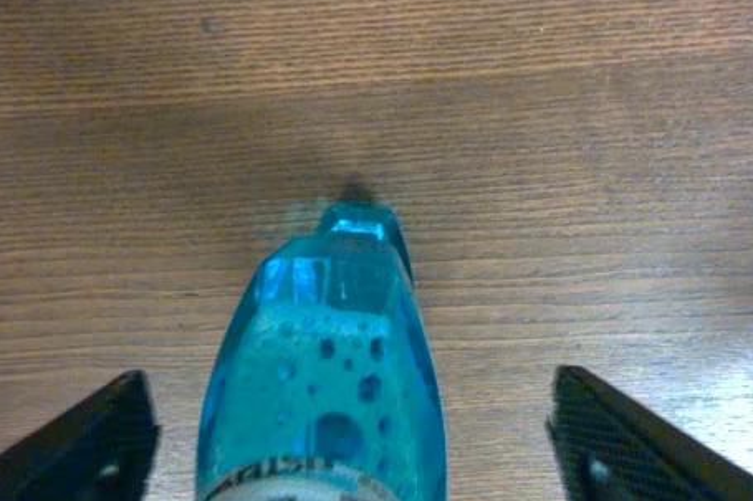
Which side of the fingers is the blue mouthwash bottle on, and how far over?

Left by 0.004 m.

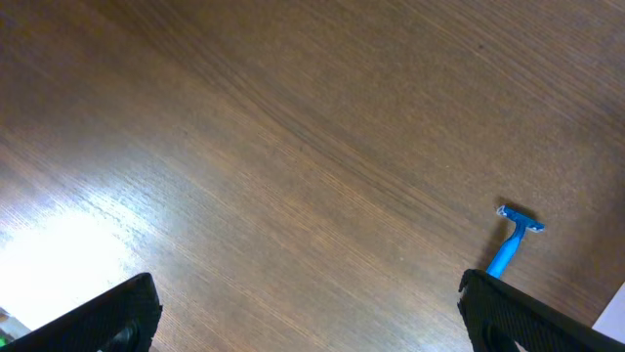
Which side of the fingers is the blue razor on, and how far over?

Right by 0.208 m.

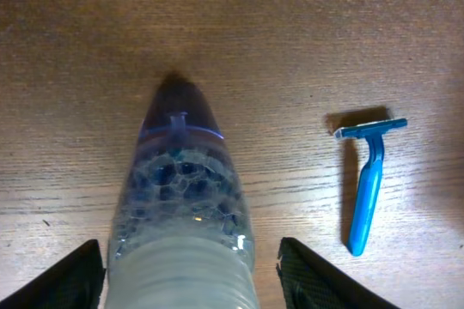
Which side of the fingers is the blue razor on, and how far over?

Right by 0.112 m.

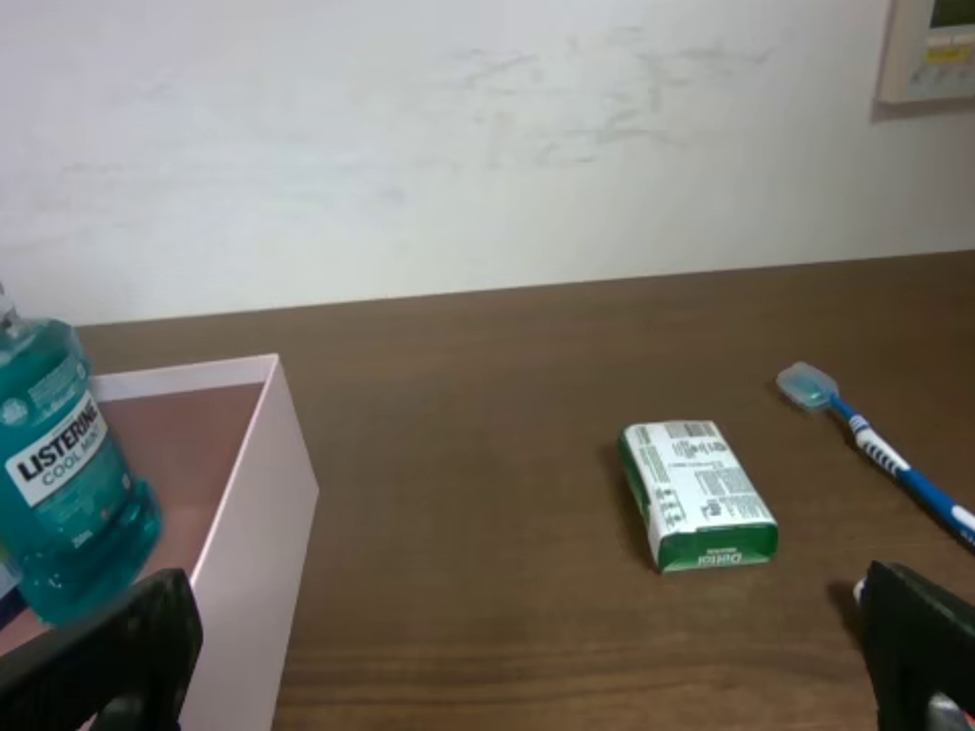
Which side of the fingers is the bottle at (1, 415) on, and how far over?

Left by 0.206 m.

